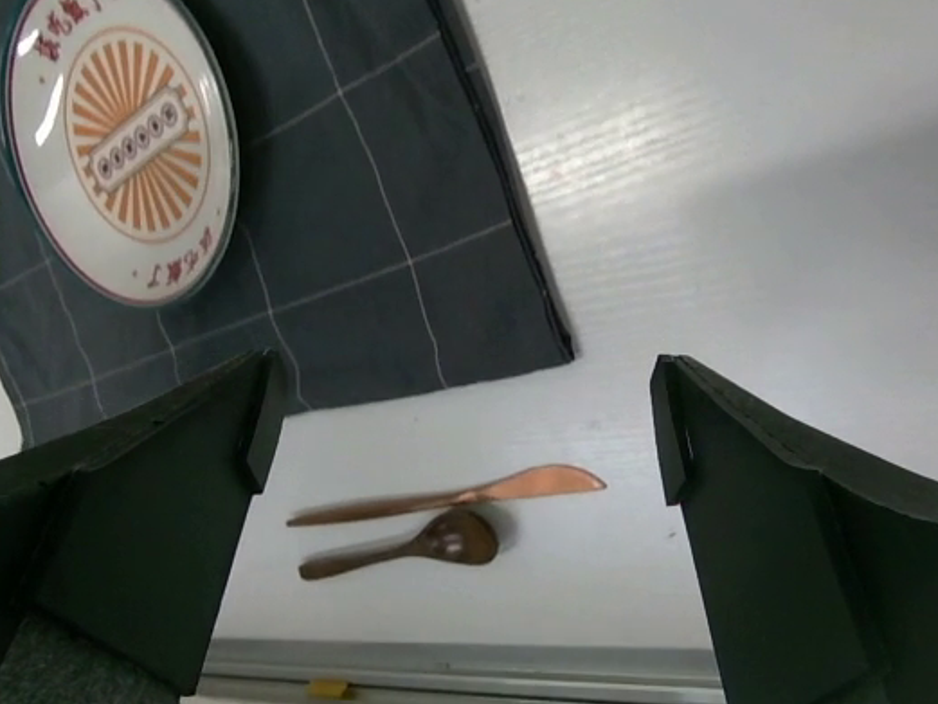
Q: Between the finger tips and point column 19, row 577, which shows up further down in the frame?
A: Point column 19, row 577 is further down in the frame.
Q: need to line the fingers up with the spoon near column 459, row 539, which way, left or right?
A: To line up with the spoon near column 459, row 539, the gripper must shift left.
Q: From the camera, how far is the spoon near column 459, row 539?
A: Looking through the camera, the spoon near column 459, row 539 is about 36.0 cm away.
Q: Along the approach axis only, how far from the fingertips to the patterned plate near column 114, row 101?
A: The along-axis distance from the fingertips to the patterned plate works out to 26.2 cm.
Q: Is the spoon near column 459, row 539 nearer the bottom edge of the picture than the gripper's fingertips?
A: Yes.
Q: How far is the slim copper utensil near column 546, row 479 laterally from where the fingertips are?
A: To line the gripper up with the slim copper utensil near column 546, row 479, it needs to move 3.2 cm right.
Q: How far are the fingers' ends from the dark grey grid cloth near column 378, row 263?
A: Right now, the dark grey grid cloth is 21.6 cm from the gripper tips.
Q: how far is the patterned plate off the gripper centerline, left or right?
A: I need to move sideways to line up with the patterned plate, and the move is 21.9 cm left.
